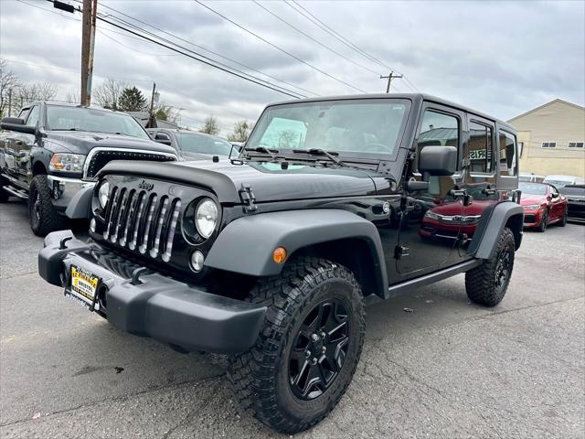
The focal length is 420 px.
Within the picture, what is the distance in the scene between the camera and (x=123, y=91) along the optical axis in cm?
5372

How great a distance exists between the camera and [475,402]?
2533 millimetres

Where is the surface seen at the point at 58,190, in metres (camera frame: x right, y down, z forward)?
(-2.86, -0.35, 5.18)

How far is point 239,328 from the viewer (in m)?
1.72

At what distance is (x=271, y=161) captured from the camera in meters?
2.99

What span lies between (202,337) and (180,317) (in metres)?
0.12

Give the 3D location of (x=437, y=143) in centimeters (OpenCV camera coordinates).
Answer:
(110, -58, 320)

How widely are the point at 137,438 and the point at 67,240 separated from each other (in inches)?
49.4

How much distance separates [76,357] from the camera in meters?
2.73

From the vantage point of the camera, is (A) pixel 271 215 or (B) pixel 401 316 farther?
(B) pixel 401 316

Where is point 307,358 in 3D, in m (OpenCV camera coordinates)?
(0.08, 0.70, 2.12)

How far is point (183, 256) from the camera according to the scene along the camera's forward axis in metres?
2.03

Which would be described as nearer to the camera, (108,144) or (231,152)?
(231,152)

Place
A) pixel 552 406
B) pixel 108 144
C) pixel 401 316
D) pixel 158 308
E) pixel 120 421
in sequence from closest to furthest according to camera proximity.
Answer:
pixel 158 308 < pixel 120 421 < pixel 552 406 < pixel 401 316 < pixel 108 144

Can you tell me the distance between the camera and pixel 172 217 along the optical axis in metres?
2.11

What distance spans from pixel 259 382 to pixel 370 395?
950 mm

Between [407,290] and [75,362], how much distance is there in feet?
7.30

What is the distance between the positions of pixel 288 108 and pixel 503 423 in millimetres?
2718

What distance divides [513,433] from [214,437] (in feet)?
5.18

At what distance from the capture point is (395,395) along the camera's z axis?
2.54 meters

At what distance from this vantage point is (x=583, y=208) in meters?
14.0

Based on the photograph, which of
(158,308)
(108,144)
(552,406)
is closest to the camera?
(158,308)

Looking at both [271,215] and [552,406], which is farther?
[552,406]
